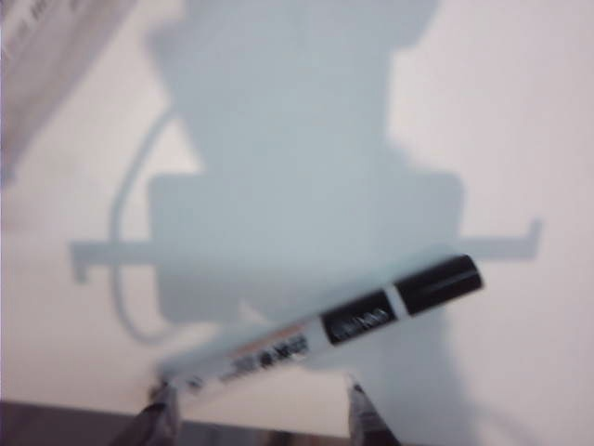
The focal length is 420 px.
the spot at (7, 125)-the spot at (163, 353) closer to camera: spot at (7, 125)
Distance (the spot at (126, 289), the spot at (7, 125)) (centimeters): 7.3
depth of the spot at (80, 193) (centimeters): 15.9
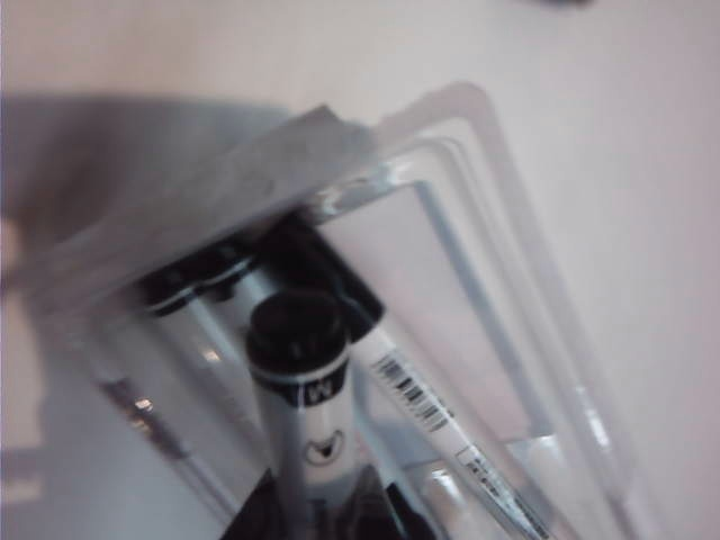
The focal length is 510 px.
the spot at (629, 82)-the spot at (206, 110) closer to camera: spot at (206, 110)
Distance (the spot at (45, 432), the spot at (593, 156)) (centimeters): 18.2
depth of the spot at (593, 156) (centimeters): 17.7
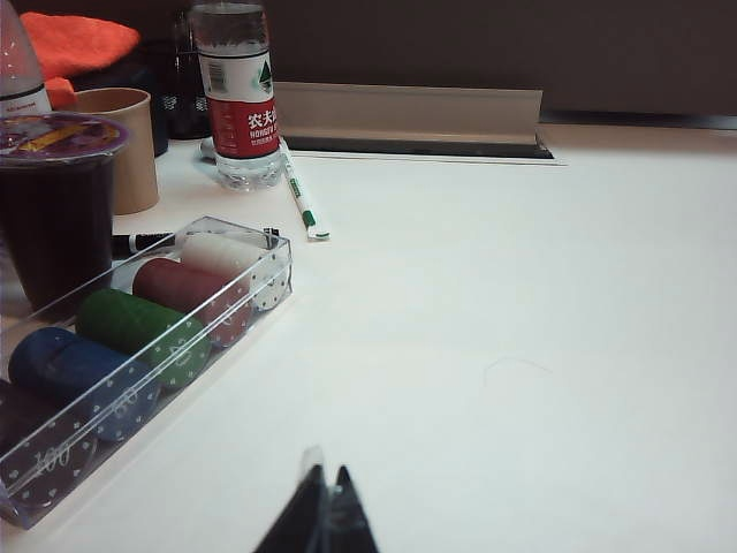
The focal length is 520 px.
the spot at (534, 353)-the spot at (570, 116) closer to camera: spot at (534, 353)
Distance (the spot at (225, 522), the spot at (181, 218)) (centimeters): 30.7
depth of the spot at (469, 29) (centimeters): 64.2
